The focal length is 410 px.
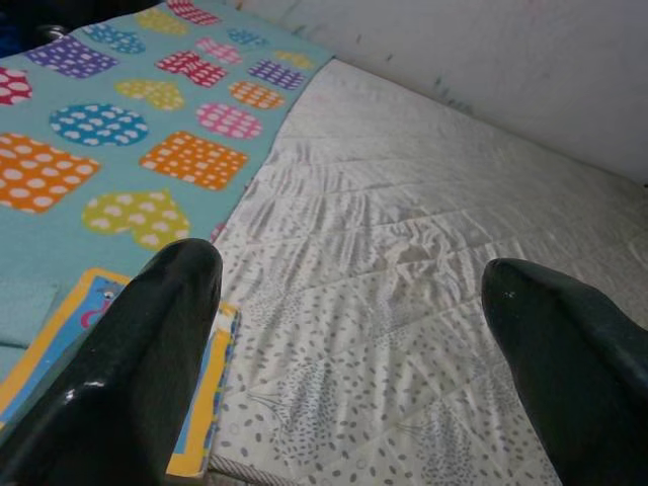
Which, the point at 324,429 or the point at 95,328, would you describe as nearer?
the point at 95,328

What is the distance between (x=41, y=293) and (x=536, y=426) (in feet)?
1.48

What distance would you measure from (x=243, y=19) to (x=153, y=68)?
548 mm

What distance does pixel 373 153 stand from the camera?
905mm

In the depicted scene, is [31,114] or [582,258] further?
[582,258]

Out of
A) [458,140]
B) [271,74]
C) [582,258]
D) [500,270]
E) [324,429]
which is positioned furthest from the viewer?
[458,140]

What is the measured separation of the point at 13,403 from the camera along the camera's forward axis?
1.014ft

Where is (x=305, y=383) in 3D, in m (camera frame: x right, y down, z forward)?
(-0.025, 0.145, 0.427)

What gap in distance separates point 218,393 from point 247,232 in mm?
248

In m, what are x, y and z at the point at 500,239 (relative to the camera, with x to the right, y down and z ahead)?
(0.338, -0.008, 0.806)

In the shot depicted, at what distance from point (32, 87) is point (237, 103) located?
13.86 inches

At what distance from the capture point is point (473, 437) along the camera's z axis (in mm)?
443

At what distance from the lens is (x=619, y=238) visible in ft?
3.41

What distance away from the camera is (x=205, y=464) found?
1.076 feet

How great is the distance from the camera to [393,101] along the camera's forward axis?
1222 millimetres

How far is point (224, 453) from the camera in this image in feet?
1.15

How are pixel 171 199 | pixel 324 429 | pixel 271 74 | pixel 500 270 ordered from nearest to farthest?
pixel 500 270
pixel 324 429
pixel 171 199
pixel 271 74

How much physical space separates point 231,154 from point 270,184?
0.314 feet

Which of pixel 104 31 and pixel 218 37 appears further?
pixel 218 37

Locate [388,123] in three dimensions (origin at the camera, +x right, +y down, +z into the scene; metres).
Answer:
(0.156, -0.317, 1.075)

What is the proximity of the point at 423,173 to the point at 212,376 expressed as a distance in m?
0.68

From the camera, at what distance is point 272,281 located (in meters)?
0.52

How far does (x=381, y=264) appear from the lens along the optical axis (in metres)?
0.62
